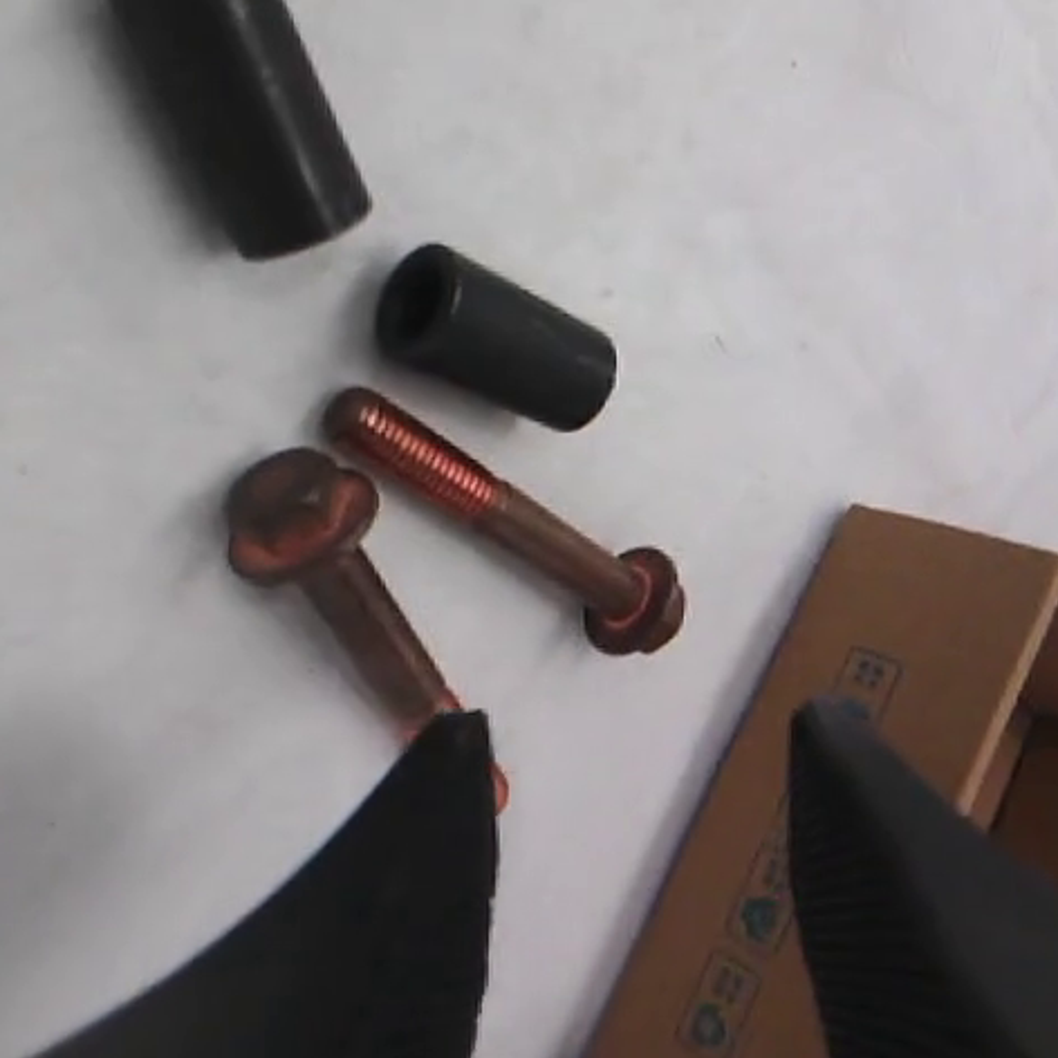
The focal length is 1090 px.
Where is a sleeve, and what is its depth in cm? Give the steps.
Position in the image: (494, 332)
Endpoints: (385, 287), (607, 398)
Apparent span = √((607 - 385)² + (398 - 287)²) = 248 px
Physical span ≈ 3.7 cm
Depth = focal length · physical span / apparent span = 1090 · 3.7 / 248 = 16.3 cm
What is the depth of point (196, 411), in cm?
14.3
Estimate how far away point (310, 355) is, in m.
0.152
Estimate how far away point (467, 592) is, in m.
0.177
